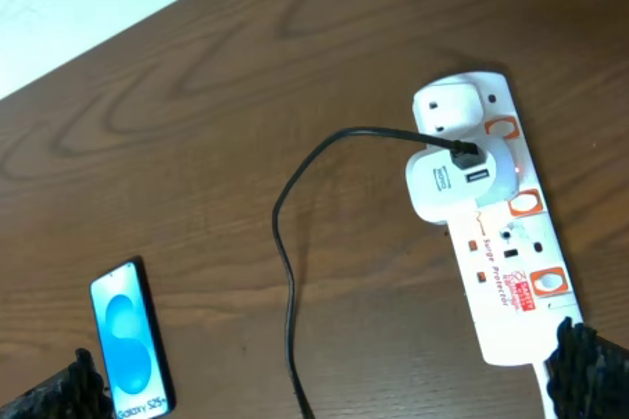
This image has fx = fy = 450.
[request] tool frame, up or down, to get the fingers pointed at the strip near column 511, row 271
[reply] down
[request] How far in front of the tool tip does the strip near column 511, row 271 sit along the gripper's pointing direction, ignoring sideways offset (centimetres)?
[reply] about 18.6 cm
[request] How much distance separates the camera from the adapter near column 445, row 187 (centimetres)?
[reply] about 29.2 cm
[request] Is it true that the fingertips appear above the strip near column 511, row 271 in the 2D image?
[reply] no
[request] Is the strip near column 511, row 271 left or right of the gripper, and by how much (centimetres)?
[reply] 13.0 cm right
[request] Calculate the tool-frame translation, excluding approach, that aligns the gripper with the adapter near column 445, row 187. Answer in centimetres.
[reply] 8.4 cm right, then 3.1 cm down
